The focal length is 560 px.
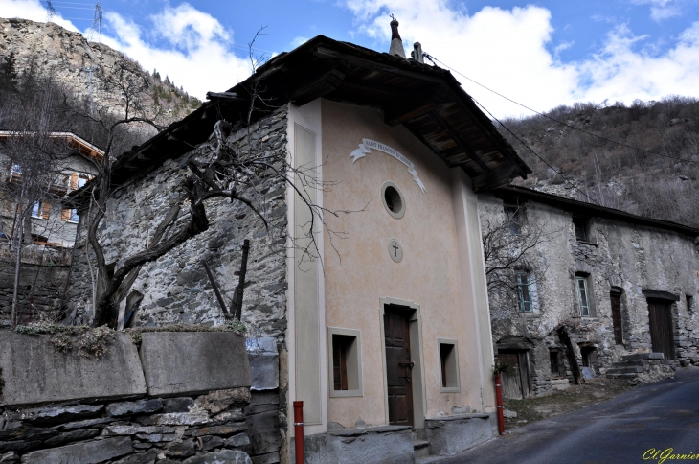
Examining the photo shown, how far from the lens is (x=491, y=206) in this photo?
48.1 feet

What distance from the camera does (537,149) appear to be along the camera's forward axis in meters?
46.4

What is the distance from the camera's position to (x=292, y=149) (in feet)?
22.0

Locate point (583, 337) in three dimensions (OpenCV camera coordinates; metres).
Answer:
(6.42, 2.90, 15.40)

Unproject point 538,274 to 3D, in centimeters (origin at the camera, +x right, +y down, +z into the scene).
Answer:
(503, 113, 1495)

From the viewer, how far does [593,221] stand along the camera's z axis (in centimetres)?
1702

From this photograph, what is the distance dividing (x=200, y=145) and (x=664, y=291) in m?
16.6

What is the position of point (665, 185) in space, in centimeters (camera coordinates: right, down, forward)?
(1822, -268, 3244)

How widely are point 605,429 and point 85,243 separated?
9418 millimetres

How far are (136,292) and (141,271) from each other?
316 mm

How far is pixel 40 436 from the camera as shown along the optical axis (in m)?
3.70

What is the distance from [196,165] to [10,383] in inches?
133

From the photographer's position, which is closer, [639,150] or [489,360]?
[489,360]

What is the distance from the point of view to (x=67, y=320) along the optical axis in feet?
33.9

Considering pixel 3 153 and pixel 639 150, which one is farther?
pixel 639 150

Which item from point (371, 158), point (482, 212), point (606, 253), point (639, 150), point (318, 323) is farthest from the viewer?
point (639, 150)

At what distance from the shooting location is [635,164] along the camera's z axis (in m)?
39.1

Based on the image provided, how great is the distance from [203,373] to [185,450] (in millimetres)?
618

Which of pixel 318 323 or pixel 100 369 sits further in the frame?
pixel 318 323

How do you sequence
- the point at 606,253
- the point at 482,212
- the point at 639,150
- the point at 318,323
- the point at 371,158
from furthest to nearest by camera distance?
1. the point at 639,150
2. the point at 606,253
3. the point at 482,212
4. the point at 371,158
5. the point at 318,323

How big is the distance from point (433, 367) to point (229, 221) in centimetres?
368

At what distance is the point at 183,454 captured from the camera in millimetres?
4492

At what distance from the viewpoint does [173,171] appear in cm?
854
